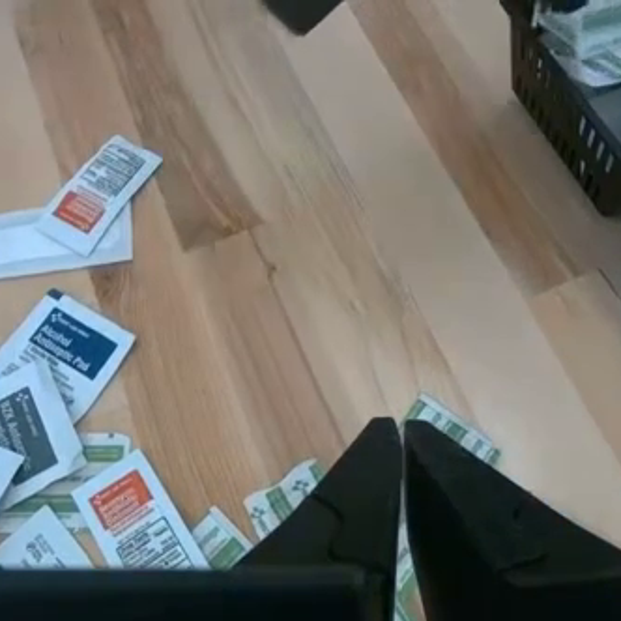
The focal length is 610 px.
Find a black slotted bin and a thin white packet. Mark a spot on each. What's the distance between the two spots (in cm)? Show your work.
Black slotted bin: at (610, 171), depth ~ 24.8 cm
Thin white packet: at (83, 208), depth ~ 29.0 cm
Offset across the image ~ 23.5 cm
Depth offset = 29.0 - 24.8 = 4.2 cm
Total distance = sqrt(offset across the image**2 + depth offset**2) = sqrt(23.5**2 + 4.2**2) = 23.9 cm
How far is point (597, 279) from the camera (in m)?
0.271
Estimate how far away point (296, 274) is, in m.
0.276
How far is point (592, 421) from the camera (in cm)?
24.8
